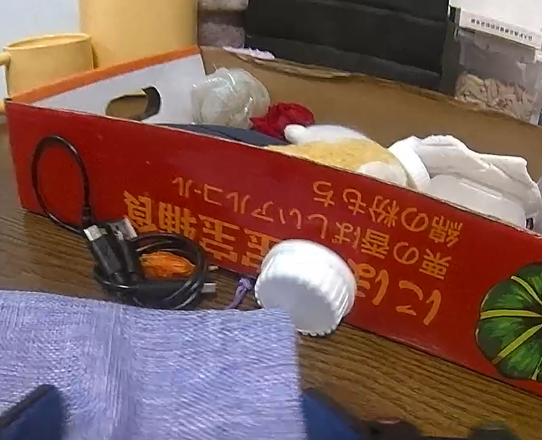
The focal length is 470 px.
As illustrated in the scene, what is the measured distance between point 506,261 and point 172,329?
0.428 feet

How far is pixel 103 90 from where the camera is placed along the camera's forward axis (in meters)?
0.303

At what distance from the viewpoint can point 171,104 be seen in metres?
0.376

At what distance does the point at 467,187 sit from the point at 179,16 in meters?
0.379

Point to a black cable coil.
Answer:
(152, 264)

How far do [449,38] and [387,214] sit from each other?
0.436 meters

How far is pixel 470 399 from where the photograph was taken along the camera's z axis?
0.572ft

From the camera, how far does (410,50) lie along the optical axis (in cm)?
52.5

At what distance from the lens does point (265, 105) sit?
0.395 metres

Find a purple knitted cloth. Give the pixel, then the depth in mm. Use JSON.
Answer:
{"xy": [120, 385], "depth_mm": 146}

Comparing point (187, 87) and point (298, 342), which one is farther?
point (187, 87)

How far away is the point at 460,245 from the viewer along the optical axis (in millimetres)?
167

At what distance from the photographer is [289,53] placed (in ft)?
1.924

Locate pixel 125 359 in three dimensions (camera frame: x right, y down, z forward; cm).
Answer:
(-5.1, 5.0, 15.8)

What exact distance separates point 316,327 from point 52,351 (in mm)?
103

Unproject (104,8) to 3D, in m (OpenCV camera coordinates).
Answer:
(-0.168, -0.236, 0.457)

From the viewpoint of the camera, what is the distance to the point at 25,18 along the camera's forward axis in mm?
834

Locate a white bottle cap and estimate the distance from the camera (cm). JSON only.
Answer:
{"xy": [304, 290], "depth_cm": 17.9}

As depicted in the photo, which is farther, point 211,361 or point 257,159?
point 257,159

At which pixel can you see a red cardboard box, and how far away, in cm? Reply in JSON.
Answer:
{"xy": [313, 232], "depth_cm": 19.0}

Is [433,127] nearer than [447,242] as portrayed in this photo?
No
